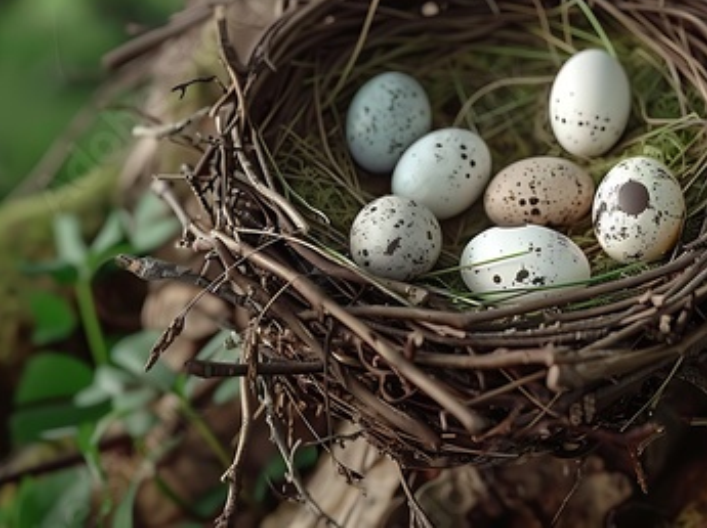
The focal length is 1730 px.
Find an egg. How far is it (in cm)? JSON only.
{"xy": [523, 262], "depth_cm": 40.1}
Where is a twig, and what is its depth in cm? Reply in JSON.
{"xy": [242, 369], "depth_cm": 38.0}
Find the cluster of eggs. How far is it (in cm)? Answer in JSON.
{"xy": [513, 193], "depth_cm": 42.9}
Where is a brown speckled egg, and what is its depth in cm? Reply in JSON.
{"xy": [539, 193], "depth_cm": 42.6}
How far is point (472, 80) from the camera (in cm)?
47.2
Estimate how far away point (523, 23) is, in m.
0.473
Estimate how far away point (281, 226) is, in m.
0.397
